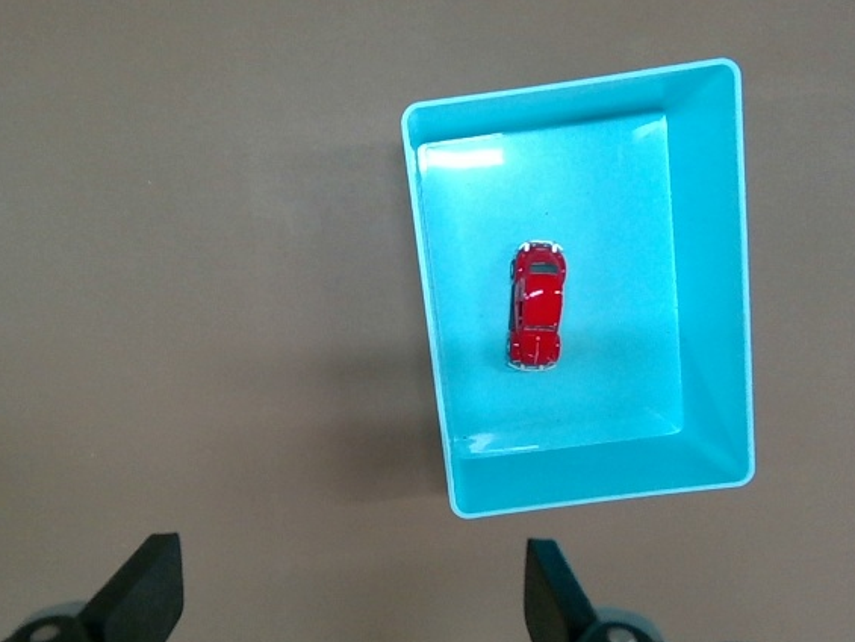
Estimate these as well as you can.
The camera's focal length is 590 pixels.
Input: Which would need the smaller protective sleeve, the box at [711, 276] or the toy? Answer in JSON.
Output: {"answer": "the toy"}
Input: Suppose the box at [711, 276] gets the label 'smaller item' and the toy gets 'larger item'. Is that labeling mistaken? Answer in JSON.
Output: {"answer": "yes"}
